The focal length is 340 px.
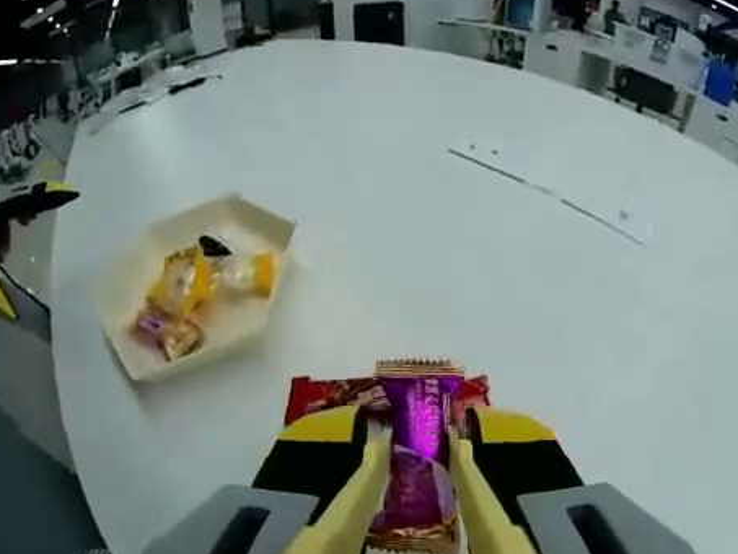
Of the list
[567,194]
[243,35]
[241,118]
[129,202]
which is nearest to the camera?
[567,194]

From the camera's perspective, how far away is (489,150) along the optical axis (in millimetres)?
448

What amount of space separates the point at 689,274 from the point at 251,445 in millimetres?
452

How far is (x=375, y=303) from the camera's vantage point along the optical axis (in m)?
0.281

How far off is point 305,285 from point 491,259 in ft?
0.558

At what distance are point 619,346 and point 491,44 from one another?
11.243 feet

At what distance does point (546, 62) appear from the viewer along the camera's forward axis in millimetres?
1666

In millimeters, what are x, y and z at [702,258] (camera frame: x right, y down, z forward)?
(401, -16, 270)

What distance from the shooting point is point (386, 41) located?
2288mm

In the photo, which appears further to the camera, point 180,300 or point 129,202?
point 129,202

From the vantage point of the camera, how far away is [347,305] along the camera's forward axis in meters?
0.282

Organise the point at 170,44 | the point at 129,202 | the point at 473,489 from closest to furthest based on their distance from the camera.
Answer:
the point at 473,489, the point at 129,202, the point at 170,44

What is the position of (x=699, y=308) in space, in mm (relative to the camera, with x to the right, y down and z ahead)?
(330, 40, 227)

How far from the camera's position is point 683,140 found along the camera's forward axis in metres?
0.504

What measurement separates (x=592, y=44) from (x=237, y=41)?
18.209ft

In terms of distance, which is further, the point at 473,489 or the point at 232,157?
the point at 232,157

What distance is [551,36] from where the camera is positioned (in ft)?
5.145

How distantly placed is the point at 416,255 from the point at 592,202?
0.243 m

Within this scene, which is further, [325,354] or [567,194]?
[567,194]

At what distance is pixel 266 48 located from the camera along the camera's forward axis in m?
1.350

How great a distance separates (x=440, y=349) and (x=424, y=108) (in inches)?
19.54

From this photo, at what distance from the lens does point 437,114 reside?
0.550 meters

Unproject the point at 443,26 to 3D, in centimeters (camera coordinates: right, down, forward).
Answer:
(55.2, -208.6, 227.1)
